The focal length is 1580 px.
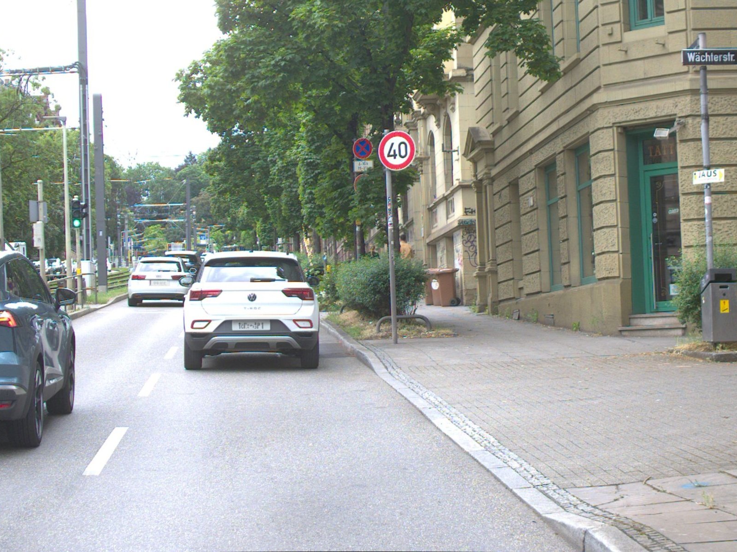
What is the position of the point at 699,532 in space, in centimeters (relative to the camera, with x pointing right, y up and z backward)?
(164, -126, -781)

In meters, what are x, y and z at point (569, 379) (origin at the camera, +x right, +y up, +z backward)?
(2.22, -1.13, -17.43)

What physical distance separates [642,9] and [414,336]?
6.13 m

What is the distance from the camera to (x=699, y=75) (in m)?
23.0

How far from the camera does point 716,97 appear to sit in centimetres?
1878

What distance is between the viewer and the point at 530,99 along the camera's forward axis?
31643 millimetres

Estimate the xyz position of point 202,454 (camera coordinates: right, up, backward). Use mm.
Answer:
(-1268, -1359, -12061)

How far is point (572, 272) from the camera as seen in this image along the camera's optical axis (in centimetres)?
2882

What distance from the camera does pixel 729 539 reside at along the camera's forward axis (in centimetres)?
755

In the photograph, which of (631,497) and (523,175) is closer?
(631,497)

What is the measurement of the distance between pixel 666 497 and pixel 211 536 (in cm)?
282

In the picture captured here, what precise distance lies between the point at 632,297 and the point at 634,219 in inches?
45.8

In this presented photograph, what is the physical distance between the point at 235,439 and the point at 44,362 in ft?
6.23

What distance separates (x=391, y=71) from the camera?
26.3m

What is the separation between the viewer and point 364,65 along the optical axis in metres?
25.9

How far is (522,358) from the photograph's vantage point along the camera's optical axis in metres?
20.5

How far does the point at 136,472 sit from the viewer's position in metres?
11.0

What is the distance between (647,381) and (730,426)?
4.24 m

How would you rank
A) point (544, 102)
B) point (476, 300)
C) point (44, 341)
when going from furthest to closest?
point (476, 300) → point (544, 102) → point (44, 341)

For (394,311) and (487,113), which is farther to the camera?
(487,113)

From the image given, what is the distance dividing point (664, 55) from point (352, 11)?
465 centimetres

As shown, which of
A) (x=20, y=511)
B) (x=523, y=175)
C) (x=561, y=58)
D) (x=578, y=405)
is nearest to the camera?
(x=20, y=511)

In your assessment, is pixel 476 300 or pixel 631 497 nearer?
pixel 631 497
